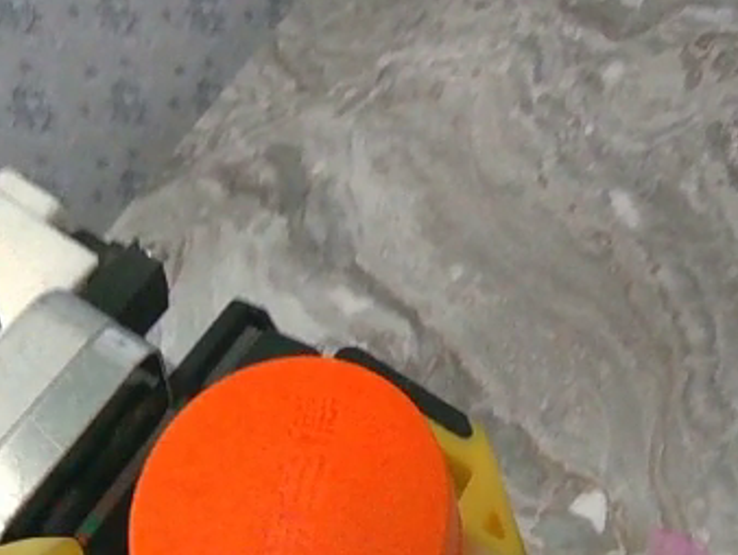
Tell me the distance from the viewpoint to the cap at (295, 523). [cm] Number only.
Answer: 13.0
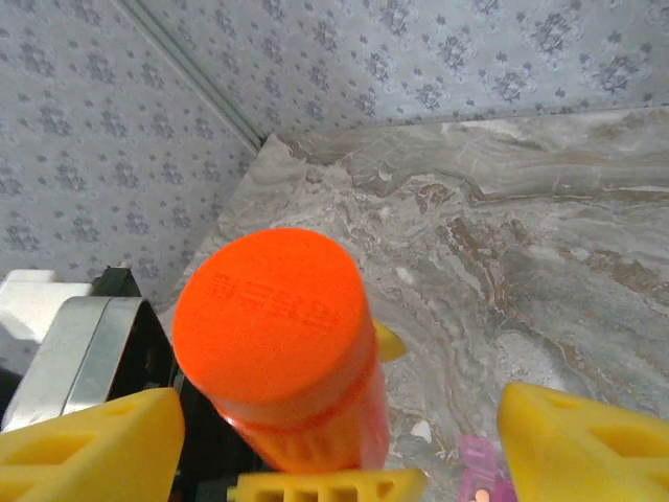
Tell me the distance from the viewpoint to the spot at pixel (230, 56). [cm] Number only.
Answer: 71.9
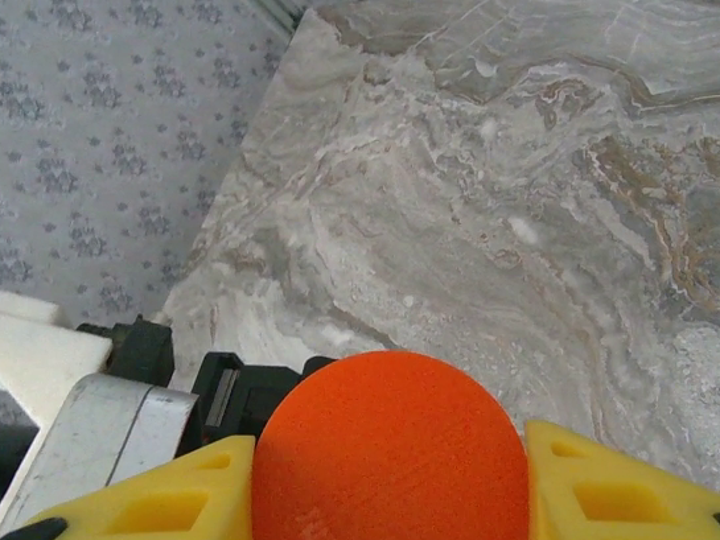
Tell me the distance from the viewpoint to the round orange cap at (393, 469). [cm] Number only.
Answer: 7.9
